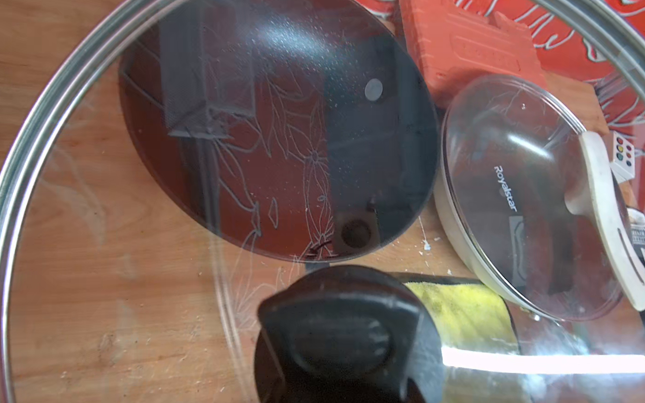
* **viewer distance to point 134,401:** 10.2 inches
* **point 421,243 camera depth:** 15.3 inches
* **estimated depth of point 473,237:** 12.0 inches
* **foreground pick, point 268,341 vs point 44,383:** point 268,341
